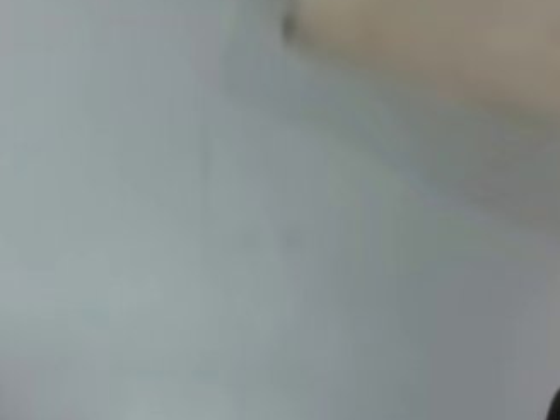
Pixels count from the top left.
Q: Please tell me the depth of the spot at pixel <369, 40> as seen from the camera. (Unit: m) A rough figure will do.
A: 0.33m.
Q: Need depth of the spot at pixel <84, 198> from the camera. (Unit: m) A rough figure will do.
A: 0.34m.
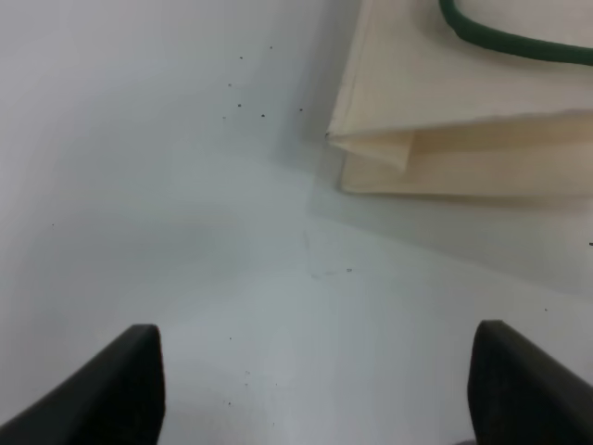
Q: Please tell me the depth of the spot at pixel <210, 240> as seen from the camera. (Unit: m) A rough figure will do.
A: 0.41m.
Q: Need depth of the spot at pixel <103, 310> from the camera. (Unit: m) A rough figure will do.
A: 0.38m.
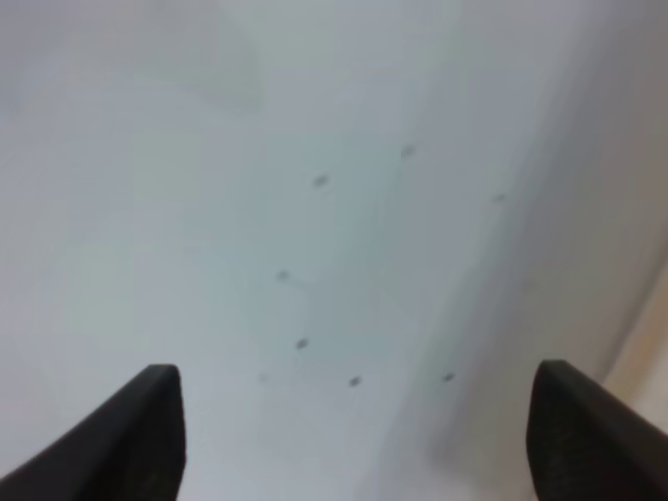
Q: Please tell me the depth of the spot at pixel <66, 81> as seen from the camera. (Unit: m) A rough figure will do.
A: 0.21m.
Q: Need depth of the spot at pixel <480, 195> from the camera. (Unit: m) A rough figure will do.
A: 0.21m.
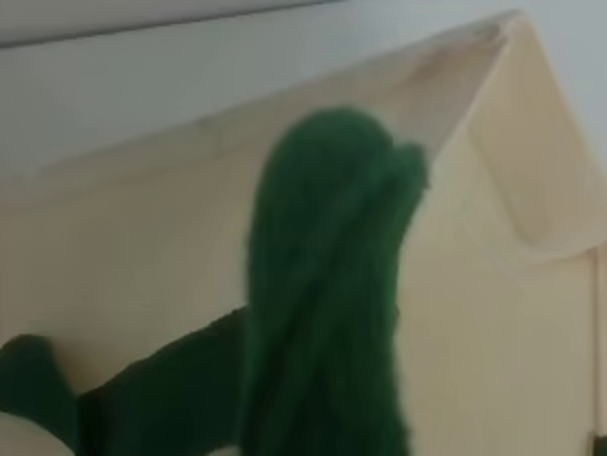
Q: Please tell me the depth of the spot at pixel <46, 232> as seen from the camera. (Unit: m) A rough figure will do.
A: 0.50m.
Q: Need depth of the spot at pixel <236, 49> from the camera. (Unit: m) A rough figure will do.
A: 0.55m.
